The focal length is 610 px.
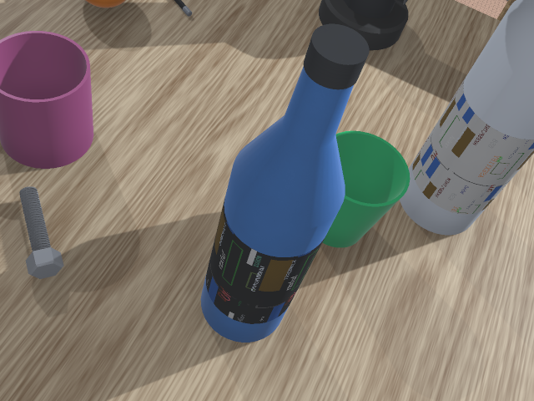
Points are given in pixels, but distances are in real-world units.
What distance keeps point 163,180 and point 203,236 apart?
7.4 cm

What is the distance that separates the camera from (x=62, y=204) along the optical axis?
56.9cm

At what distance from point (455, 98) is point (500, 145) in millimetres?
60

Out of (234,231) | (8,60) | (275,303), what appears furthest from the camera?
(8,60)

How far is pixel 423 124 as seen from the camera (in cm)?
72.5

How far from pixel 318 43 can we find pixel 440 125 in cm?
30.3

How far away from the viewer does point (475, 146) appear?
1.755 ft

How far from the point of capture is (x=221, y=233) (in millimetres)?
433

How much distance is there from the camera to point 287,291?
0.459 meters

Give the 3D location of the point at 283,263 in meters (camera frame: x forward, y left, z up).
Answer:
(0.413, -0.011, -0.043)

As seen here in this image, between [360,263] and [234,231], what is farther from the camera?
[360,263]

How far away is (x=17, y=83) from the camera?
59.4 centimetres

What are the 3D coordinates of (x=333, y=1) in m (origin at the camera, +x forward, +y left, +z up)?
(0.771, -0.084, 0.252)

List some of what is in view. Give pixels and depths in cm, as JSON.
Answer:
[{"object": "bolt", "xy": [38, 237], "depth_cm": 52.4}, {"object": "bottle", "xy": [283, 195], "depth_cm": 36.5}]

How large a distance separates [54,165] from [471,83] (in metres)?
0.390

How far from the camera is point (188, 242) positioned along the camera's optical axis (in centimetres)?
57.2

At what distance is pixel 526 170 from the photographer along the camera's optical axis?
715 mm

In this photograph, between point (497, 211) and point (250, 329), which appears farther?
point (497, 211)
